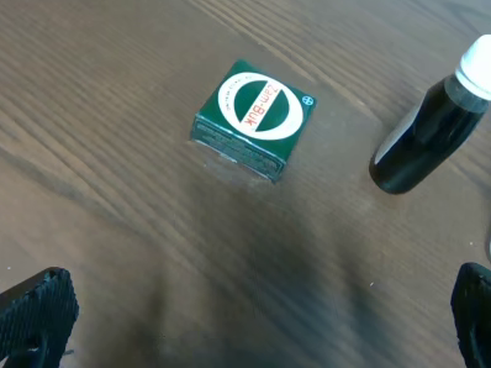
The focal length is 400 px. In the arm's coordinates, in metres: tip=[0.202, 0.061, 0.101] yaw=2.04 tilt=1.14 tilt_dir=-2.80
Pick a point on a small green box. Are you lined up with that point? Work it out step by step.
Small green box: at (252, 120)
Going straight down, the gripper lands: below the picture
Offset right in the picture ≈ 0.022 m
Offset up in the picture ≈ 0.134 m
Picture right, in the arm's axes = (cos(yaw), sin(yaw)) = (cos(2.04), sin(2.04)) = (-0.452, 0.892)
Picture up, in the arm's axes = (-sin(yaw), cos(yaw)) = (-0.892, -0.452)
Move = offset right × picture right + offset up × picture up = 0.022 × (-0.452, 0.892) + 0.134 × (-0.892, -0.452) = (-0.129, -0.041) m
New position = tip + move = (0.202, 0.061) + (-0.129, -0.041) = (0.073, 0.020) m
Length of the move = √((-0.129)² + (-0.041)²) = 0.135 m
Lined up (within 0.02 m)? 0.135 ≥ 0.02, so no
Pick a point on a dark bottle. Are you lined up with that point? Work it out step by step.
Dark bottle: at (437, 135)
Going straight down, the gripper lands: below the picture
Offset right in the picture ≈ 0.125 m
Offset up in the picture ≈ 0.118 m
Picture right, in the arm's axes = (cos(yaw), sin(yaw)) = (cos(2.04), sin(2.04)) = (-0.452, 0.892)
Picture up, in the arm's axes = (-sin(yaw), cos(yaw)) = (-0.892, -0.452)
Move = offset right × picture right + offset up × picture up = 0.125 × (-0.452, 0.892) + 0.118 × (-0.892, -0.452) = (-0.162, 0.058) m
New position = tip + move = (0.202, 0.061) + (-0.162, 0.058) = (0.040, 0.119) m
Length of the move = √((-0.162)² + 0.058²) = 0.172 m
Lined up (within 0.02 m)? 0.172 ≥ 0.02, so no
